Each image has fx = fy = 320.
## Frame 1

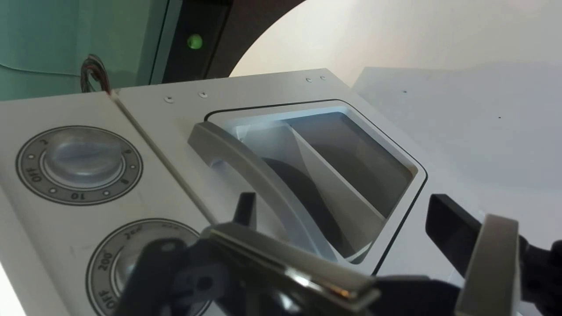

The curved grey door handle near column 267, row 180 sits 18.5 centimeters from the camera.
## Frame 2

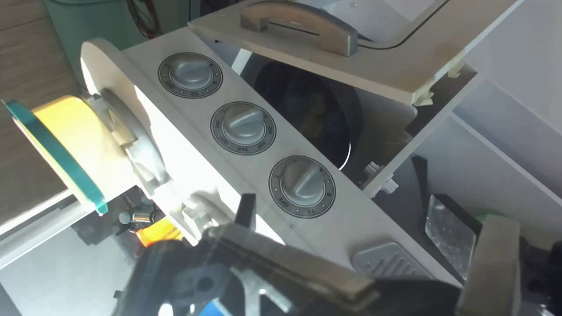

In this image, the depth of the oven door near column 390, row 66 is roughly 23.2 centimeters.
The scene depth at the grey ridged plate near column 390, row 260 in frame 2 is 24.9 centimeters.
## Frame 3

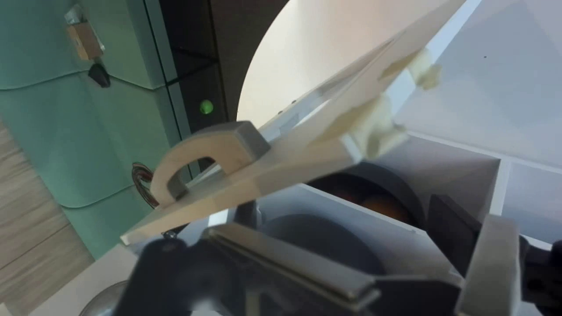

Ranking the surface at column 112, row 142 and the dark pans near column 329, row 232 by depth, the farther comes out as the surface at column 112, row 142.
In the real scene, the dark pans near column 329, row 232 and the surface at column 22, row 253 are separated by 234.6 centimeters, point to point.
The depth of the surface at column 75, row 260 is 221.6 centimeters.
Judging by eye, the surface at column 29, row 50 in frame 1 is 164.5 centimeters from the camera.
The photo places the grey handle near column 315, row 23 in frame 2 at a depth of 25.9 centimeters.
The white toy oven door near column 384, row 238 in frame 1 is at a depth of 24.0 centimeters.
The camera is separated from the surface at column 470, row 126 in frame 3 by 40.6 centimeters.
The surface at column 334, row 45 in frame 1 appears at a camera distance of 49.4 centimeters.
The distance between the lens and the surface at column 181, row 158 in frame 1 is 21.1 centimeters.
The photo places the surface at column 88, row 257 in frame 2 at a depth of 211.1 centimeters.
